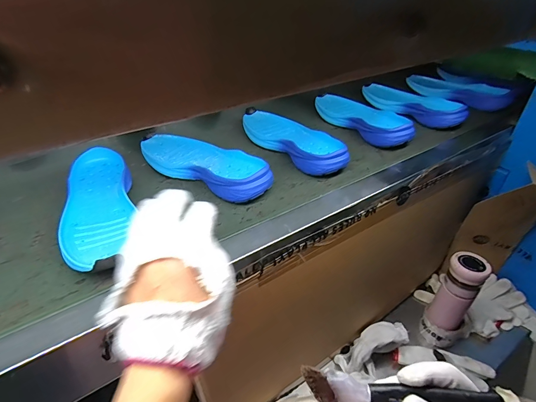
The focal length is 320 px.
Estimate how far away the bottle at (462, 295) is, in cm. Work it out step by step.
Edges: (476, 254), (439, 328)
Physical size ≈ 17.5 cm
Apparent size = √((476 - 439)² + (328 - 254)²) = 83 px
Depth = focal length × physical size / apparent size = 320 × 17.5 / 83 = 67.5 cm
